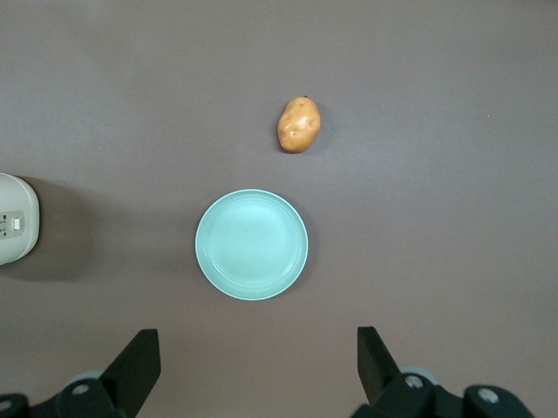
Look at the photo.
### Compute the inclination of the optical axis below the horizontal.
85 degrees

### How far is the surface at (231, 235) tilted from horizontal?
2 degrees

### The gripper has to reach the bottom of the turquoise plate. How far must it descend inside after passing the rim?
0.5 in

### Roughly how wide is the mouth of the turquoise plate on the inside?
7.3 in

